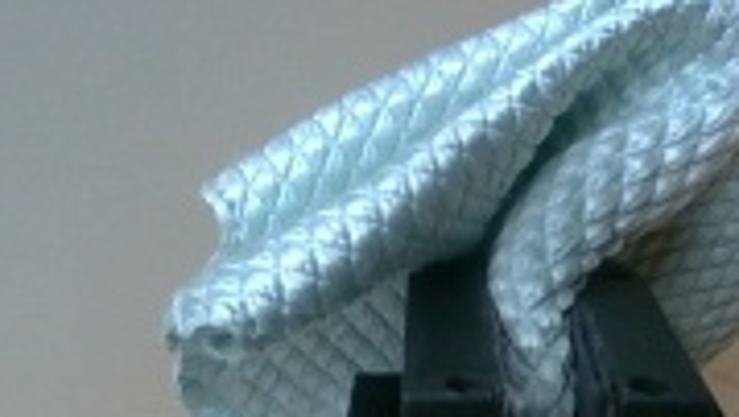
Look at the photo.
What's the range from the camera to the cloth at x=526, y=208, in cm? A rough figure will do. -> Looking through the camera, the cloth at x=526, y=208 is about 9 cm away.
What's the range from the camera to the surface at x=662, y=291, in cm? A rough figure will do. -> Looking through the camera, the surface at x=662, y=291 is about 11 cm away.
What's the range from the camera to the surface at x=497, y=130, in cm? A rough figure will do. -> Looking through the camera, the surface at x=497, y=130 is about 9 cm away.
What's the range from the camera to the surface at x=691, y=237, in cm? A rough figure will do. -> Looking through the camera, the surface at x=691, y=237 is about 10 cm away.
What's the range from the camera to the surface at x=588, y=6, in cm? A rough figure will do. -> Looking through the camera, the surface at x=588, y=6 is about 10 cm away.
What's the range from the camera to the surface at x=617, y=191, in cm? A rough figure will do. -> Looking through the camera, the surface at x=617, y=191 is about 9 cm away.
